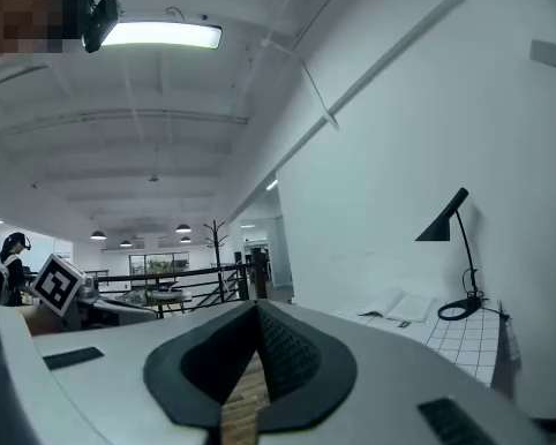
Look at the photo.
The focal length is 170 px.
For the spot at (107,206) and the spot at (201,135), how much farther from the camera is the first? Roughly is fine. Approximately 1.1 meters
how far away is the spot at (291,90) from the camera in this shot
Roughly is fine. Approximately 1.6 meters
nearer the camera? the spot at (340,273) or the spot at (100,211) The spot at (340,273)
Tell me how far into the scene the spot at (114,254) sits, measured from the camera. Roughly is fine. Approximately 4.2 meters
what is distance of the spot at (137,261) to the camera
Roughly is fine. Approximately 4.5 meters
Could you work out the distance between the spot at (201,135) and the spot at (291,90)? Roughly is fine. Approximately 2.2 meters
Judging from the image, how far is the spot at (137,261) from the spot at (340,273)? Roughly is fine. Approximately 5.9 meters
